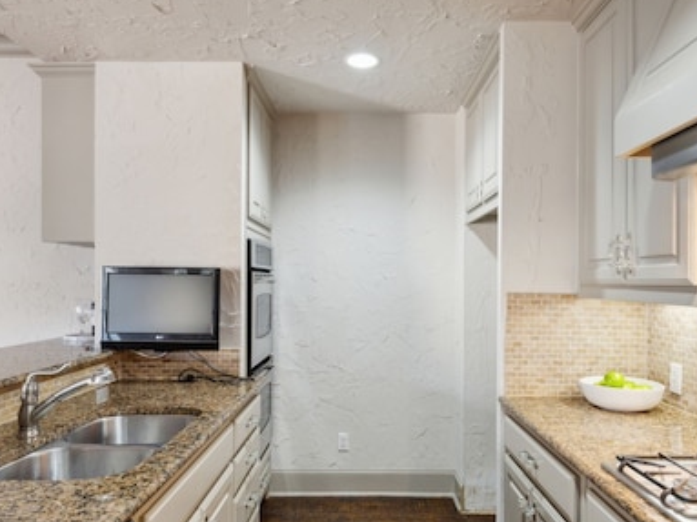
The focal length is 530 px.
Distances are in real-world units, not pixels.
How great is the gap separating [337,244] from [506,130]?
5.05 ft

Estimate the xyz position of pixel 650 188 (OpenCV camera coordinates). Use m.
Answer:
(0.96, -0.23, 1.66)

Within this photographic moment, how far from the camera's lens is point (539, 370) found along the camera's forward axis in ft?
7.22

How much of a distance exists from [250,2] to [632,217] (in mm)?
1622

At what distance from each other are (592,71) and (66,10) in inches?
83.0

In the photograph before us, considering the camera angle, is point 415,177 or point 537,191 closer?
point 537,191

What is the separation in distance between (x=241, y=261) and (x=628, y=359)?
72.5 inches

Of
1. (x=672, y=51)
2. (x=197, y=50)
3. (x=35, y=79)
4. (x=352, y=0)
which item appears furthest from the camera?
(x=35, y=79)

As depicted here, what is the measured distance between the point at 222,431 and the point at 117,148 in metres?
1.55

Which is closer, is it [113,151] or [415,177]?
[113,151]

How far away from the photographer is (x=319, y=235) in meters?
3.50

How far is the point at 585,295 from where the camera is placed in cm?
210

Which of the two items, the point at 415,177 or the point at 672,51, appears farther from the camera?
the point at 415,177

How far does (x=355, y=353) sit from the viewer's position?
346 centimetres

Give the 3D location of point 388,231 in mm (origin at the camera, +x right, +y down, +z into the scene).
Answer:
(267, -187, 3480)

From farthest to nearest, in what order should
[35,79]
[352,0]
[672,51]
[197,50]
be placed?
1. [35,79]
2. [197,50]
3. [352,0]
4. [672,51]

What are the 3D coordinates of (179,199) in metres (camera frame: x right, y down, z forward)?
(-0.83, -0.30, 2.67)

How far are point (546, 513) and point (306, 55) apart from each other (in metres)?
2.18

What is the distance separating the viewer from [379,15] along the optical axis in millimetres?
2158

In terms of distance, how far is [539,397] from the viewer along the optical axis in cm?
219

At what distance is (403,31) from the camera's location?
7.52 feet

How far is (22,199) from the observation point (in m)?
3.13

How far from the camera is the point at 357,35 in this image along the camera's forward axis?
7.70 feet
